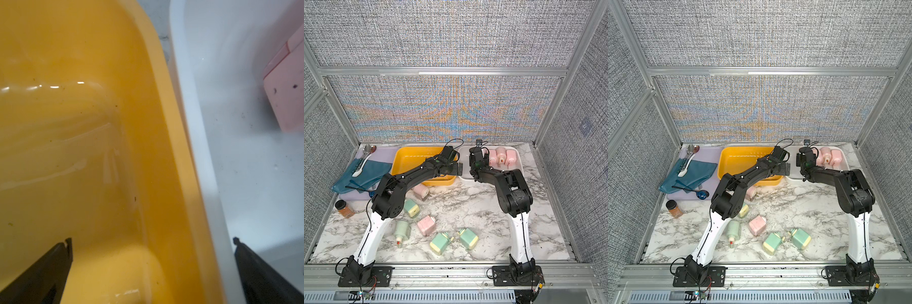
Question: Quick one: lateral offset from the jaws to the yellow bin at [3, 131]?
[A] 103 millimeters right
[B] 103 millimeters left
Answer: [B] 103 millimeters left

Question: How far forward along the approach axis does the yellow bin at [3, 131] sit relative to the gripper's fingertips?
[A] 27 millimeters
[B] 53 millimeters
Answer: [B] 53 millimeters

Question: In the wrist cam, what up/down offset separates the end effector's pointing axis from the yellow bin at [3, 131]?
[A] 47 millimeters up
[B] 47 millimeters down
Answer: [A] 47 millimeters up

